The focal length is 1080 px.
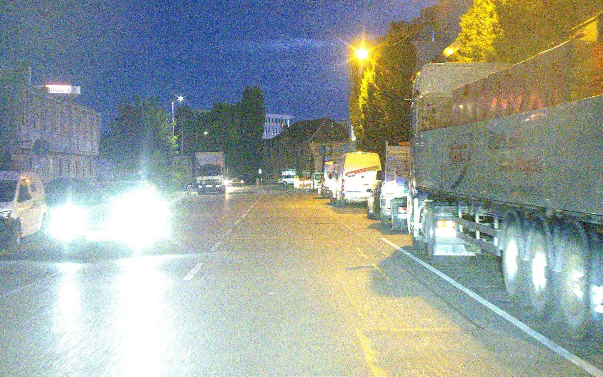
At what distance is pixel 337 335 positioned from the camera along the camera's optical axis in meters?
10.2

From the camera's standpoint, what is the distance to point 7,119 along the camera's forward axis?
62342 mm

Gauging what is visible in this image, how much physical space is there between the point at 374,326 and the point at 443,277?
5331 millimetres

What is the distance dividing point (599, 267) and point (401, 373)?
86.8 inches

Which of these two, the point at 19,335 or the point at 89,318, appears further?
the point at 89,318

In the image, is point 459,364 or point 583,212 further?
point 583,212

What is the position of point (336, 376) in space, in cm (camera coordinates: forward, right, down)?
(816, 28, 144)

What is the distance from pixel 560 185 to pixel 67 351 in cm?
493

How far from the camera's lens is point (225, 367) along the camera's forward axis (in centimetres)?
853

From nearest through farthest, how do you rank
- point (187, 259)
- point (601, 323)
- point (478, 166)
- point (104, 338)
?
point (601, 323), point (104, 338), point (478, 166), point (187, 259)

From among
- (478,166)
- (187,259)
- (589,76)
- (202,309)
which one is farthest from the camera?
(187,259)

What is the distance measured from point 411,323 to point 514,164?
2663mm

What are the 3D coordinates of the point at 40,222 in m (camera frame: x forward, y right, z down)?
(25.68, -6.19, 0.91)

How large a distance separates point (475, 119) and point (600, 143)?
7734 millimetres

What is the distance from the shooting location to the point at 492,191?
14.0 metres

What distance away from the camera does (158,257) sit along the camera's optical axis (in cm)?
1984

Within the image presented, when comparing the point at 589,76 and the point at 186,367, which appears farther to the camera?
the point at 589,76

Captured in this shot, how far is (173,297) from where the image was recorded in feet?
43.0

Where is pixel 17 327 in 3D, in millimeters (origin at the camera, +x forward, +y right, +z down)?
(10792, -2833, 1421)

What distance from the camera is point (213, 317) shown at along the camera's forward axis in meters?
11.4

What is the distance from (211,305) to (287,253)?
779 cm

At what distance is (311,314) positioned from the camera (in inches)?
454

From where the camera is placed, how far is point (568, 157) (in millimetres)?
10333
